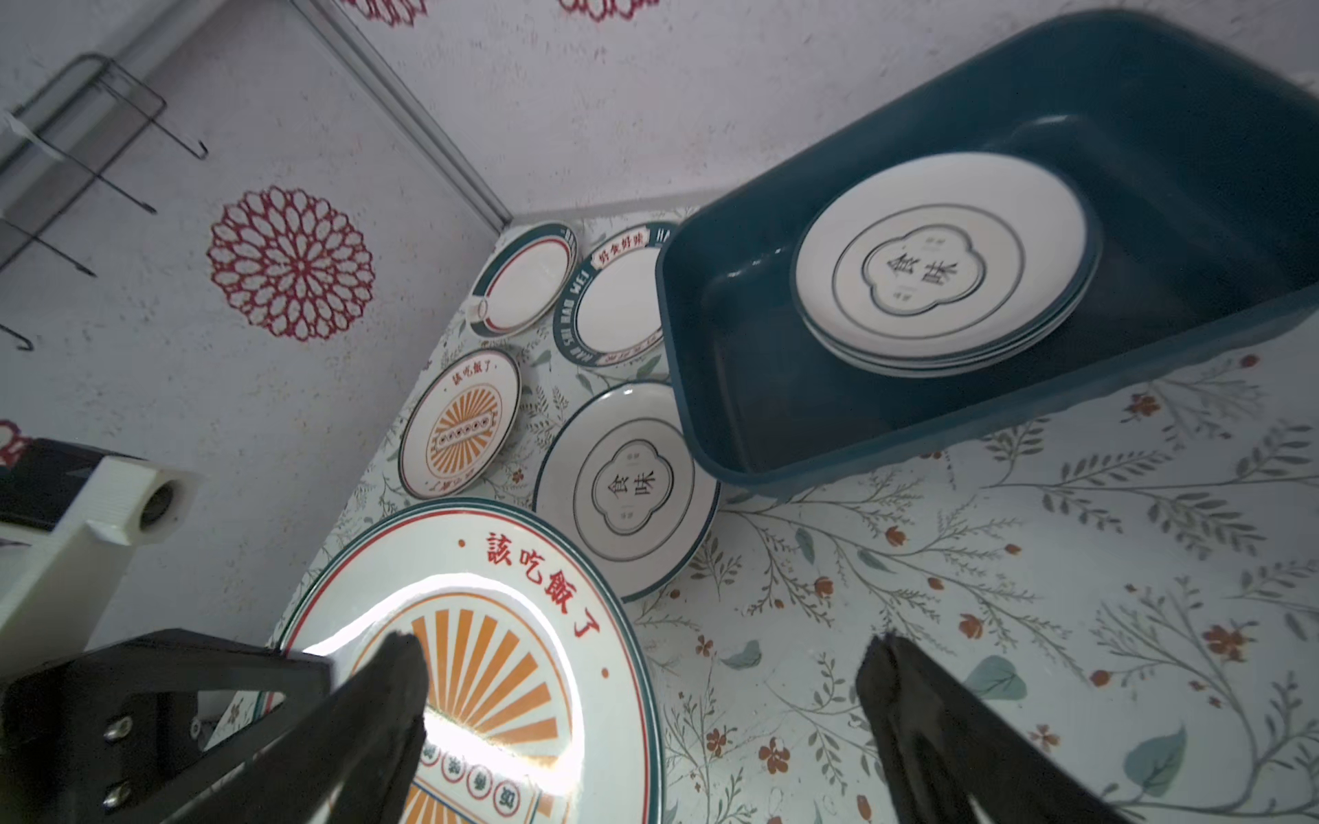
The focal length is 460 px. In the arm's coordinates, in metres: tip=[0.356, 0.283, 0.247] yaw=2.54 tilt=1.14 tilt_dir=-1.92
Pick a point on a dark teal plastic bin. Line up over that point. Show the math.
Dark teal plastic bin: pixel (1184, 139)
Spot straight below the gripper: (844, 712)
Offset right in the picture ~ 0.270 m
Offset up in the picture ~ 0.270 m
Picture right, in the arm's axes = (cos(yaw), sin(yaw)) = (cos(2.54), sin(2.54)) = (-0.824, 0.566)
Picture up, in the arm's axes = (-sin(yaw), cos(yaw)) = (-0.566, -0.824)
Move = offset right * picture right + offset up * picture up = 0.270 * (-0.824, 0.566) + 0.270 * (-0.566, -0.824) = (-0.375, -0.070) m
Target = tip + move = (0.356, 0.283) + (-0.375, -0.070) = (-0.019, 0.213) m
Distance to move = sqrt((-0.375)**2 + (-0.070)**2) = 0.381 m
Lined up already (within 0.02 m)? 0.381 >= 0.02, so no
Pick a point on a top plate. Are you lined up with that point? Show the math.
Top plate: pixel (945, 255)
Spot straight below the gripper: (844, 712)
Offset right in the picture ~ 0.131 m
Offset up in the picture ~ 0.247 m
Picture right, in the arm's axes = (cos(yaw), sin(yaw)) = (cos(2.54), sin(2.54)) = (-0.824, 0.566)
Picture up, in the arm's axes = (-sin(yaw), cos(yaw)) = (-0.566, -0.824)
Move = offset right * picture right + offset up * picture up = 0.131 * (-0.824, 0.566) + 0.247 * (-0.566, -0.824) = (-0.248, -0.129) m
Target = tip + move = (0.356, 0.283) + (-0.248, -0.129) = (0.108, 0.154) m
Distance to move = sqrt((-0.248)**2 + (-0.129)**2) = 0.280 m
Lined up (within 0.02 m)? 0.280 >= 0.02, so no
